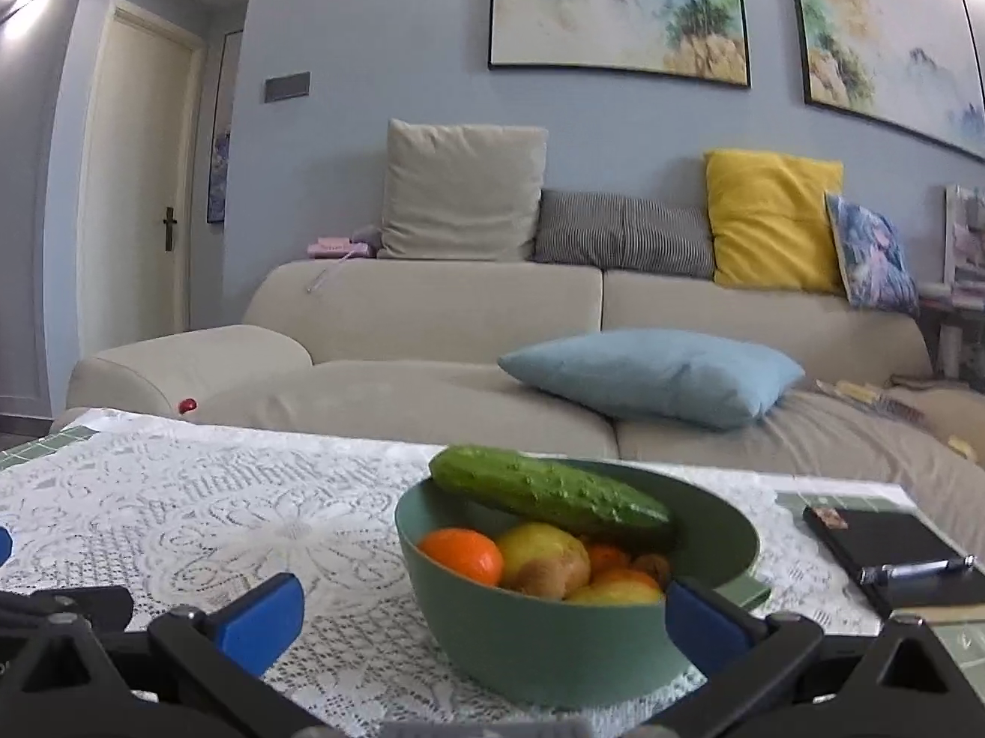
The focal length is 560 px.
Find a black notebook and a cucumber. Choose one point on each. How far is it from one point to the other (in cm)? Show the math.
Black notebook: pixel (908, 564), depth ~ 35.5 cm
Cucumber: pixel (548, 493), depth ~ 32.5 cm
Offset in the image plane ~ 31.5 cm
Depth offset = 35.5 - 32.5 = 3.0 cm
Distance = sqrt(offset in the image plane**2 + depth offset**2) = sqrt(31.5**2 + 3.0**2) = 31.6 cm
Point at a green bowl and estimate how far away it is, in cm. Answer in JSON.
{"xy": [570, 646], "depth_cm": 22.5}
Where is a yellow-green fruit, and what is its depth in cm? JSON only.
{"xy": [540, 553], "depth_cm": 30.2}
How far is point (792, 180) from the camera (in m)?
1.257
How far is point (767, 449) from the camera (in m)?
0.742
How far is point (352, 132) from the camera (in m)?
1.519
